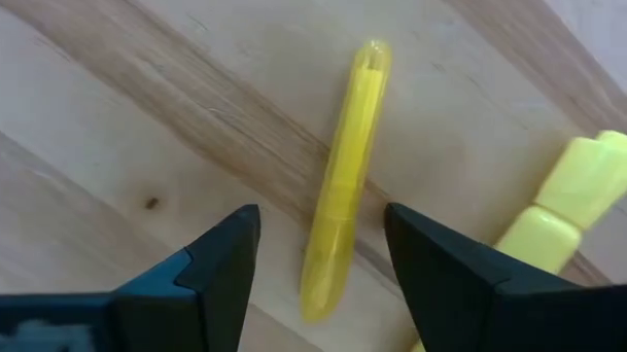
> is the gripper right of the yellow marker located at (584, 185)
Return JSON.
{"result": false}
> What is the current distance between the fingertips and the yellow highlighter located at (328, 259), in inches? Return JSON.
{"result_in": 0.5}
